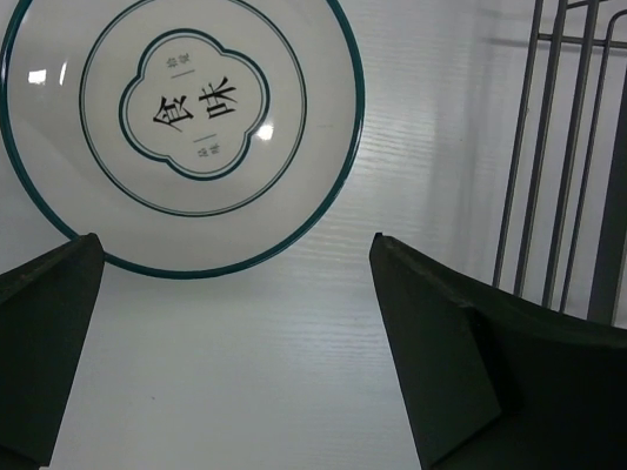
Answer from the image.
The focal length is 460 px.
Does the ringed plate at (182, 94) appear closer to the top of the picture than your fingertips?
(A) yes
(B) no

(A) yes

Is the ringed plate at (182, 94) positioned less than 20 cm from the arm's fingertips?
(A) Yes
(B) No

(A) Yes

